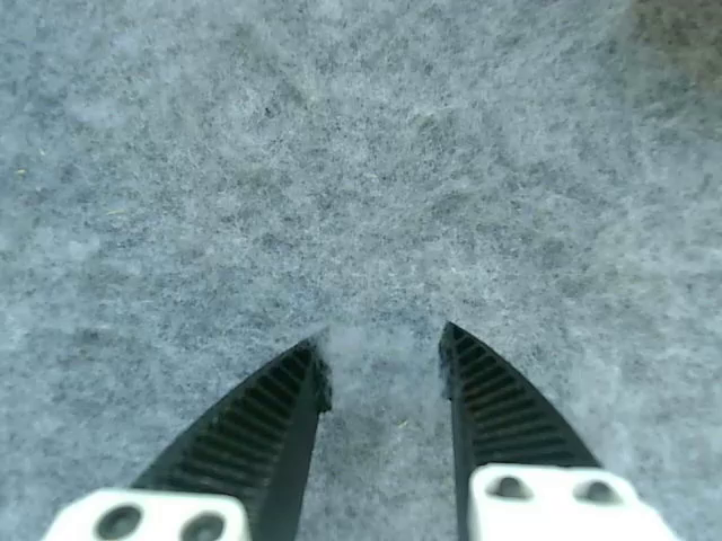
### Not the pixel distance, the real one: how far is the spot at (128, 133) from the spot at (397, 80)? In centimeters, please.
Approximately 7.3 centimeters.

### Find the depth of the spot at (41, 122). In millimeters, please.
138 millimeters or so.

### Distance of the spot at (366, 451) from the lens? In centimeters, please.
13.1 centimeters, roughly.

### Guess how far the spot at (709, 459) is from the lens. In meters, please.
It's about 0.126 meters away.

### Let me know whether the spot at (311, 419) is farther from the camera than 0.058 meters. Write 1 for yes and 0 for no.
1

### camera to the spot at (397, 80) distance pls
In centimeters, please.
It's roughly 13.4 centimeters from the lens.

